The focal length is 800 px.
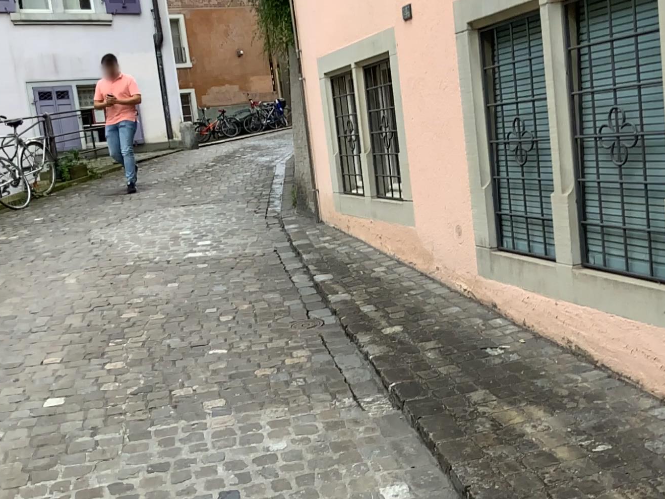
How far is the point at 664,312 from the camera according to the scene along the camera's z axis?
284 cm

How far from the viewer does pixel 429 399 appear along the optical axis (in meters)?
3.08

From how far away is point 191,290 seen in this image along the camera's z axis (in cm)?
504

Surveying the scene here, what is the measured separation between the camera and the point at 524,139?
12.1ft

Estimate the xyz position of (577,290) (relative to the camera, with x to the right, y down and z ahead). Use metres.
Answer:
(1.03, 0.17, 3.34)

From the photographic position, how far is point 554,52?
10.5 feet

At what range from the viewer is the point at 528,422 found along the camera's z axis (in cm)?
280

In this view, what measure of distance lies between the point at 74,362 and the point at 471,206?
6.88 ft

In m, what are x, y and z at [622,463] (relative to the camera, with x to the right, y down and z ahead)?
(0.90, 0.67, 2.46)

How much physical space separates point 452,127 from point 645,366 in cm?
168

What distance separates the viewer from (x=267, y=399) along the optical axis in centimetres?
335

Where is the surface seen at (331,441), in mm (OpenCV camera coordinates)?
(-1, 698, 2947)

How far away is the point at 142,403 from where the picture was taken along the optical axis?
3415mm

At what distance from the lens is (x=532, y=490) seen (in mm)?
2400

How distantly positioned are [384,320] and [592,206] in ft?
4.05
